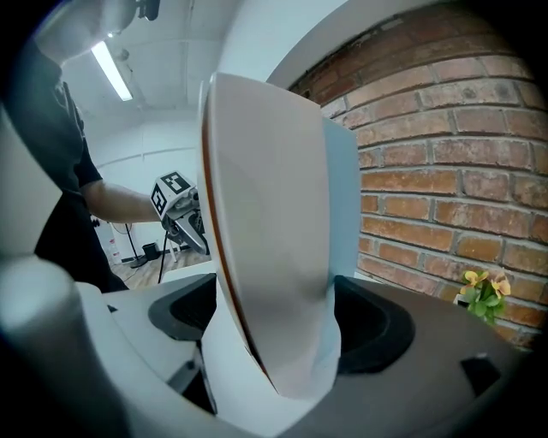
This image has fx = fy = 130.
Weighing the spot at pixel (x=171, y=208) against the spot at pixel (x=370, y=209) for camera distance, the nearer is the spot at pixel (x=171, y=208).
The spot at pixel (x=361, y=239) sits 33.1 centimeters from the camera.
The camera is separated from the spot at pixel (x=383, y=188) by 25.8 centimeters.
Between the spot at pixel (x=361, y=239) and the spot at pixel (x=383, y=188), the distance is 15.5 centimeters.
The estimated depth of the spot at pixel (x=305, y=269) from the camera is 8.5 centimeters.
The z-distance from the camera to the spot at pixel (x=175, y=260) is 195.8 centimeters.
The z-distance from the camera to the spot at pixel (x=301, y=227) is 8.0 centimeters.
